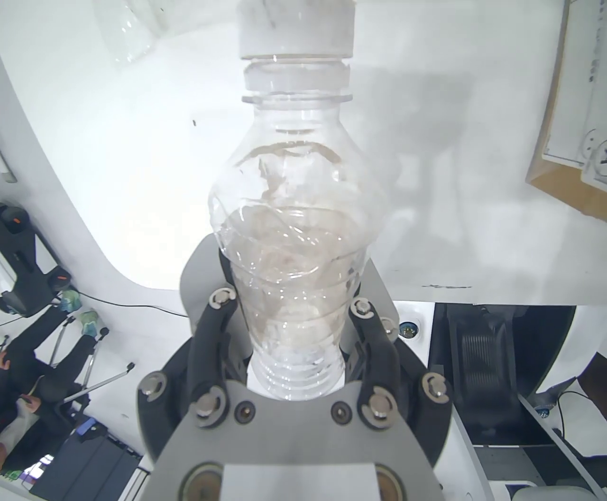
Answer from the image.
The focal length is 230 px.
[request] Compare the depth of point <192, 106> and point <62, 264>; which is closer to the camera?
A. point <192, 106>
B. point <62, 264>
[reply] A. point <192, 106>
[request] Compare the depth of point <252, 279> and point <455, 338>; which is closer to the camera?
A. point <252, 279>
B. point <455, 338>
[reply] A. point <252, 279>
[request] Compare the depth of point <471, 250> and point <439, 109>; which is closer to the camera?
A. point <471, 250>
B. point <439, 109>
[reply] B. point <439, 109>
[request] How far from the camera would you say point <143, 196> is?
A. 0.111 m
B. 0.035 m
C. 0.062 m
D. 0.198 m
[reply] D. 0.198 m
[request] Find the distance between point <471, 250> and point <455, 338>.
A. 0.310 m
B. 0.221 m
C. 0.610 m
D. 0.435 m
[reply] C. 0.610 m
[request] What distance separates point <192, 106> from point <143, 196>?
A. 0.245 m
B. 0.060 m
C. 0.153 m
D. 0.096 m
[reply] D. 0.096 m
